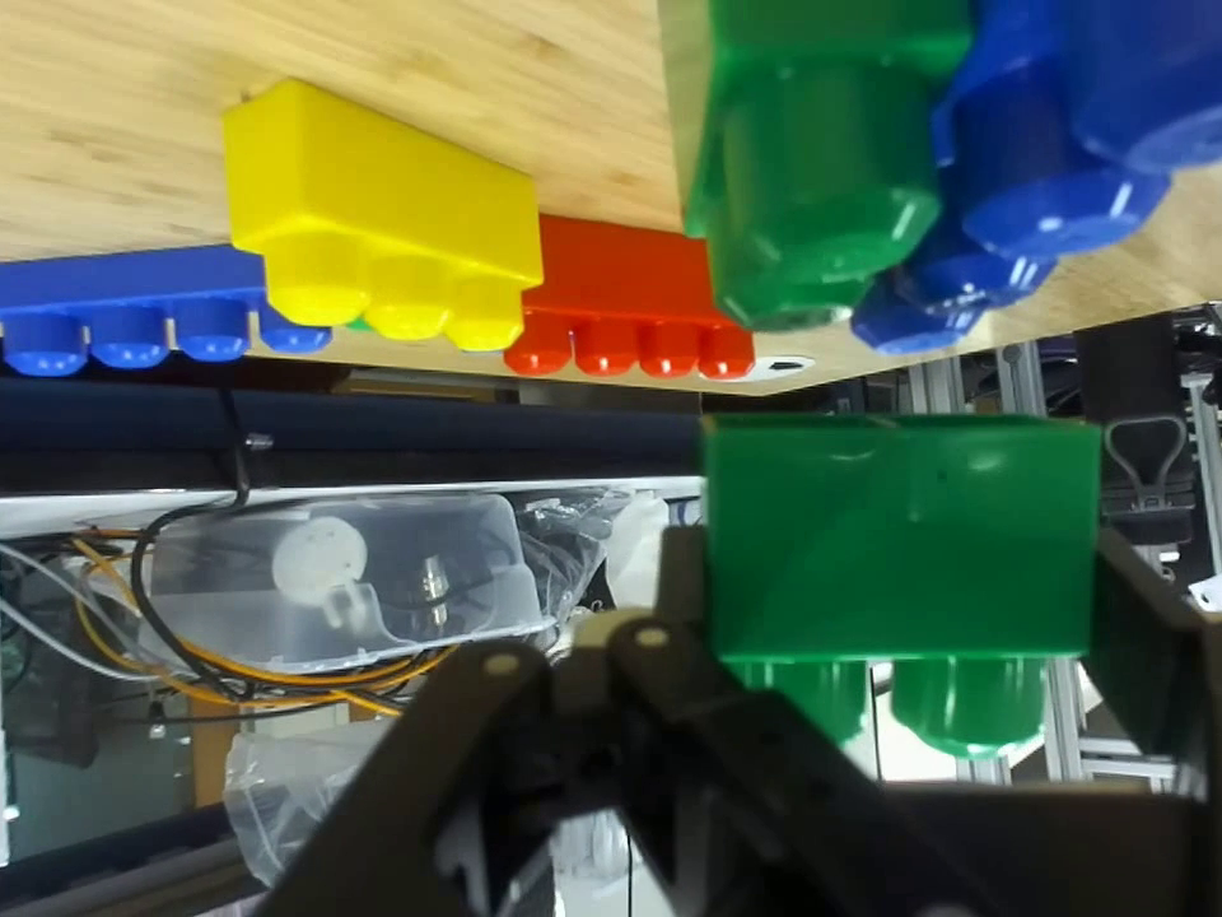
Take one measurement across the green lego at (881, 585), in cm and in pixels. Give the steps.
True size ≈ 6.1 cm
Edges: (708, 585), (1091, 585)
Apparent size = 1091 − 708 = 383 px
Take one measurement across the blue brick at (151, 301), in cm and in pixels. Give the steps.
True size ≈ 4.3 cm
Edges: (147, 252), (156, 363)
Apparent size = √((156 − 147)² + (363 − 252)²) = 111 px
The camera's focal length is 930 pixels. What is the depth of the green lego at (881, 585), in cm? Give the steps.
Distance = focal length × true size / apparent size = 930 × 6.1 / 383 = 14.8 cm
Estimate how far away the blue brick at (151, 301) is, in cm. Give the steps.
Distance = focal length × true size / apparent size = 930 × 4.3 / 111 = 36.0 cm
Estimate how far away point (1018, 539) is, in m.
0.146
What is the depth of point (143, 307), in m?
0.361
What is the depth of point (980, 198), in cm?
11.7
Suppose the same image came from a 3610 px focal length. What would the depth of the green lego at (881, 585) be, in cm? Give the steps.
Distance = focal length × true size / apparent size = 3610 × 6.1 / 383 = 57.5 cm
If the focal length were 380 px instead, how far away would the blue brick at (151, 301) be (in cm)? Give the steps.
Distance = focal length × true size / apparent size = 380 × 4.3 / 111 = 14.7 cm
